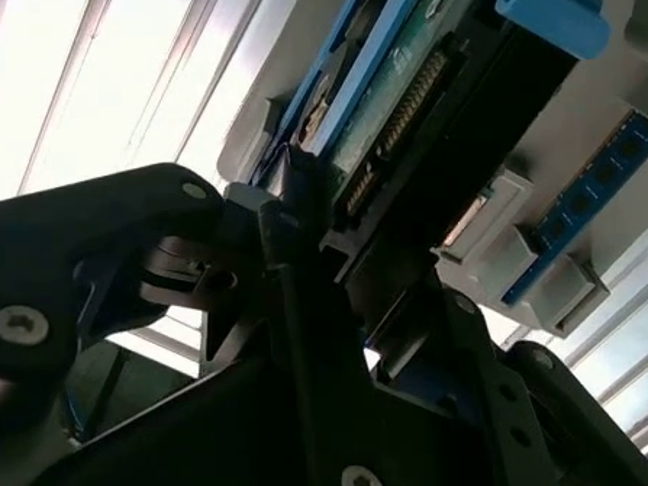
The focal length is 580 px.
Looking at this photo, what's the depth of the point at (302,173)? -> around 5.6 in
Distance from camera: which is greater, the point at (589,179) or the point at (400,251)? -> the point at (589,179)
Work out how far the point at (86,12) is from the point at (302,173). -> around 6.7 in
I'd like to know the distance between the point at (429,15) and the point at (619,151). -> around 7.1 in
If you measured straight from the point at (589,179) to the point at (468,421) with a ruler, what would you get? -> around 8.5 in
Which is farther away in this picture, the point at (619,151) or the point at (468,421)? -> the point at (619,151)
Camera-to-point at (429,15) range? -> around 4.7 in
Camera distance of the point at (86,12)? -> around 9.8 in
